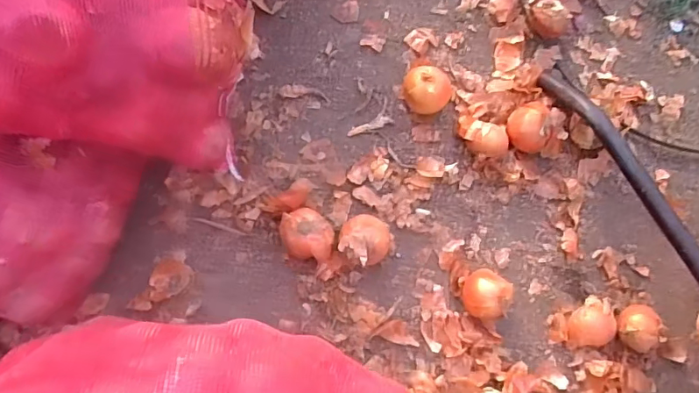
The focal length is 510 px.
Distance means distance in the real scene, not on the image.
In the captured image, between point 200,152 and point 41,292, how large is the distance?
0.295 metres

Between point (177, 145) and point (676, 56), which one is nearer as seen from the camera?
point (177, 145)

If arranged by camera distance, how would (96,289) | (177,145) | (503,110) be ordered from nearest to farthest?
(177,145)
(96,289)
(503,110)

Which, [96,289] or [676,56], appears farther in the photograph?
[676,56]

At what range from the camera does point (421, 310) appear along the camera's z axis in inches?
35.05

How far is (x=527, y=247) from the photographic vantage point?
0.935m

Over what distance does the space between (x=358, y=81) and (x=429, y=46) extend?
14.8 centimetres

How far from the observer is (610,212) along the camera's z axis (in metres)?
0.970

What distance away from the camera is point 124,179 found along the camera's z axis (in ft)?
2.592

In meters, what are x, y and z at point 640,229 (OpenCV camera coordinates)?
(0.532, 0.060, 0.933)

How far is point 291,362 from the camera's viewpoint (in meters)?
0.566

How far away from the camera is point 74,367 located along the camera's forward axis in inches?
19.65

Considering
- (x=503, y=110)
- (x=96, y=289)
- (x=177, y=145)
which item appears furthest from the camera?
(x=503, y=110)

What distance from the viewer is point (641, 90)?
96.8 centimetres

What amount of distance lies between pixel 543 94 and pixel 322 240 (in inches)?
19.59

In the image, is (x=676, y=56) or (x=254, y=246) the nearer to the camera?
(x=254, y=246)

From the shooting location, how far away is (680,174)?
97.7 centimetres

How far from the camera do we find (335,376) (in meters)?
0.577

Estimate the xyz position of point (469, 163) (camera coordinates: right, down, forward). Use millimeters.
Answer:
(221, -60, 939)

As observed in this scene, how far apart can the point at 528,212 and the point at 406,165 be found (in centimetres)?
24.5

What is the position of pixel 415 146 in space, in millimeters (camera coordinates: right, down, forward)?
(119, -91, 921)

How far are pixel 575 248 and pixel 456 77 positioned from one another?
38.3 centimetres

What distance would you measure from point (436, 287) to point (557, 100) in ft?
1.326
